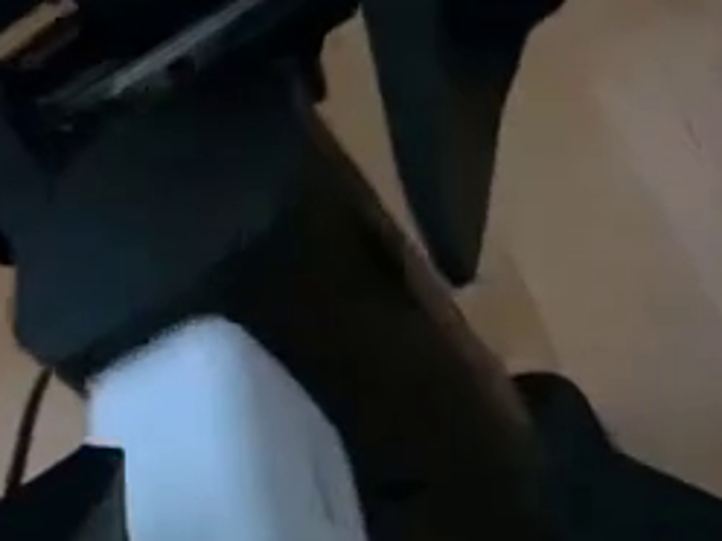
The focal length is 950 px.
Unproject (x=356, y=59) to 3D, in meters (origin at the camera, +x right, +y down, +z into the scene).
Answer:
(-0.004, -0.097, 0.442)

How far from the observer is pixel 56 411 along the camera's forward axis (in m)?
0.392

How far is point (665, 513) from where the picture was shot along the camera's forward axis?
0.087 m

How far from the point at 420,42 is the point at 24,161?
8.6 cm

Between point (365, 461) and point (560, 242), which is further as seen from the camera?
point (560, 242)

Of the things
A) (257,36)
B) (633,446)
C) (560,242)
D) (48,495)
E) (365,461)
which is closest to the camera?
(48,495)

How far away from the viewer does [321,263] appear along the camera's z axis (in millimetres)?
144

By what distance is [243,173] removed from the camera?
0.482ft

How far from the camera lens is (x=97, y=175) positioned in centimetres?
16.4

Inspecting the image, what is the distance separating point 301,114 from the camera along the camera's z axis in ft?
0.507

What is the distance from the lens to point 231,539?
0.354 ft

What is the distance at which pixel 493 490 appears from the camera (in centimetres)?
18.5

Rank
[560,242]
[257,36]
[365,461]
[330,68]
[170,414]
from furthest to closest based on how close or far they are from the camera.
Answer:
[330,68] → [560,242] → [257,36] → [365,461] → [170,414]

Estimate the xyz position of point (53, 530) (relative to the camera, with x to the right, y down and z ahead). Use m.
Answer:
(-0.026, 0.022, 0.077)

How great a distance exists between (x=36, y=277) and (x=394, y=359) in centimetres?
6.1

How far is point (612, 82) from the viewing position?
345mm

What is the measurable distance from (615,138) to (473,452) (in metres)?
0.179

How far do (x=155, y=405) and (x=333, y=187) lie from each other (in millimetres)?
45

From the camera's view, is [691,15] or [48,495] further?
[691,15]

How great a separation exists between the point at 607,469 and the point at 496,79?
100 mm

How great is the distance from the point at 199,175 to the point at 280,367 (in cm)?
3.4

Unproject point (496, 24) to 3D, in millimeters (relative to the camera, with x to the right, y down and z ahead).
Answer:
(24, -46, 182)

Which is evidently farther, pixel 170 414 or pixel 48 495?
pixel 170 414
